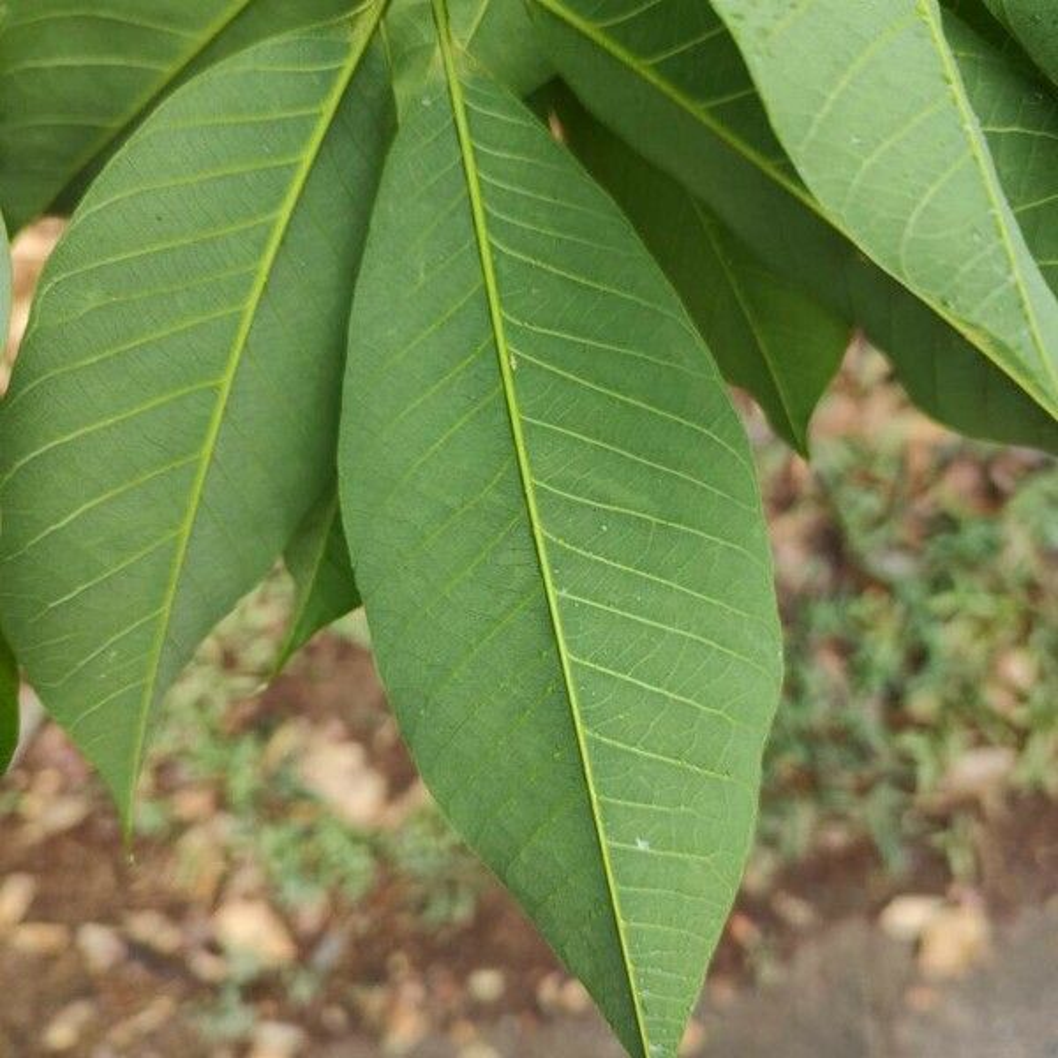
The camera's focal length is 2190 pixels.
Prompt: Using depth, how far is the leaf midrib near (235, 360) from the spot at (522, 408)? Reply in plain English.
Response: Measured in 3D, the distance from the leaf midrib near (235, 360) to the spot at (522, 408) is 5.4 centimeters.

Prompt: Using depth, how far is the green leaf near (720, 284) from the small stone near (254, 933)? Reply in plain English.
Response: Measured in 3D, the distance from the green leaf near (720, 284) to the small stone near (254, 933) is 60.0 centimeters.

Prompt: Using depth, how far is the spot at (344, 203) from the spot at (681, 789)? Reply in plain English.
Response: Measured in 3D, the distance from the spot at (344, 203) to the spot at (681, 789) is 11.9 centimeters.

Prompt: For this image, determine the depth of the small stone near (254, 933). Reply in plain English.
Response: Along the camera's viewing axis, the small stone near (254, 933) is 97.1 centimeters out.

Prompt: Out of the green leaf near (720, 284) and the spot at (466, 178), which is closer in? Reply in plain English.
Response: Comparing how far the green leaf near (720, 284) and the spot at (466, 178) are from the camera, the nearer is the spot at (466, 178).

